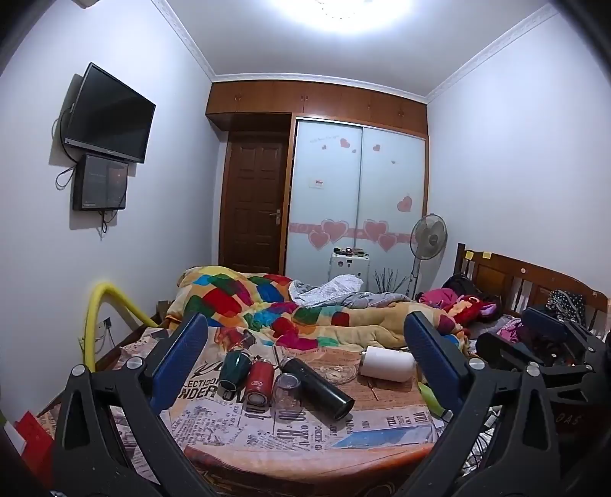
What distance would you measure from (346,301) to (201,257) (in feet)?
7.068

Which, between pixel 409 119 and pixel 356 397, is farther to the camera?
pixel 409 119

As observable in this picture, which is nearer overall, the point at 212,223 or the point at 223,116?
the point at 223,116

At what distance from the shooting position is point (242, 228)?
3.006 metres

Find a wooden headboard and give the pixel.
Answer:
(516, 279)

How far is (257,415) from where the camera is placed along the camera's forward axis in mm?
397

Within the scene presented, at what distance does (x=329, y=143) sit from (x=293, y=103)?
60.7cm

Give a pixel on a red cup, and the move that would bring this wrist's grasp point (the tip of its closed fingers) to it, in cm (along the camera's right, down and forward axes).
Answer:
(259,382), offset (-10.2, 26.0, 31.0)

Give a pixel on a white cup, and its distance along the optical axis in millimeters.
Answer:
[388,363], 507 millimeters

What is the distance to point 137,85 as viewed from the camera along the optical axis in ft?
3.156

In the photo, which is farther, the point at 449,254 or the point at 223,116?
the point at 223,116

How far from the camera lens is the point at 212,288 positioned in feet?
3.261

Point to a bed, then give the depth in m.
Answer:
(344, 317), 1.015 m

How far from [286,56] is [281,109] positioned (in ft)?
1.977

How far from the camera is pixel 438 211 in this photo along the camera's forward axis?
6.934 feet

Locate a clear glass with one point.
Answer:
[286,396]

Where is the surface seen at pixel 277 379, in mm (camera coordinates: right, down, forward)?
(-60, 276, 429)

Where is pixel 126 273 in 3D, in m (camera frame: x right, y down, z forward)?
(-1.217, 0.184, 1.244)

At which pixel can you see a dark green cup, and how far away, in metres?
[234,370], 0.472 metres

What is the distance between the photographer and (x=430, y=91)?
1.943m

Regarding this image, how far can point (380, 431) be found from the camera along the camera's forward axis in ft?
1.175

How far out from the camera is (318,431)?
367mm

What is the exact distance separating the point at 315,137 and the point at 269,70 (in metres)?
0.960
